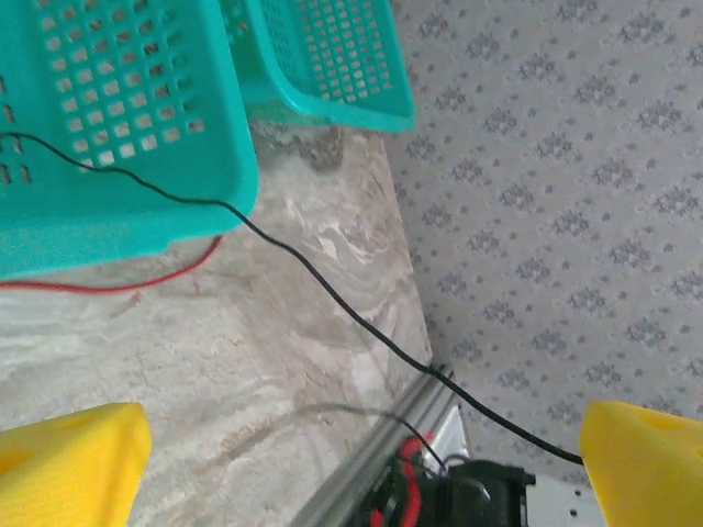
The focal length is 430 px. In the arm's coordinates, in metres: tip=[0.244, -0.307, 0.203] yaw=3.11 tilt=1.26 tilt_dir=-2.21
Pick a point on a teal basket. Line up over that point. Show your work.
Teal basket: pixel (125, 82)
Spot straight below the gripper: left of the picture
Gap right in the picture ≈ -0.014 m (measured parallel to the ground, though from here the point appears right of the landing spot)
Gap up in the picture ≈ 0.164 m
Picture right, in the arm's axes = (cos(yaw), sin(yaw)) = (cos(3.11), sin(3.11)) = (-1.000, 0.032)
Picture up, in the arm's axes = (-sin(yaw), cos(yaw)) = (-0.032, -1.000)
Move = gap right × picture right + gap up × picture up = -0.014 × (-1.000, 0.032) + 0.164 × (-0.032, -1.000) = (0.009, -0.164) m
Goal = tip + move = (0.244, -0.307) + (0.009, -0.164) = (0.253, -0.471) m
Length of the move = √(0.009² + (-0.164)²) = 0.164 m
Lined up before the move (within 0.02 m)? 0.164 ≥ 0.02, so no
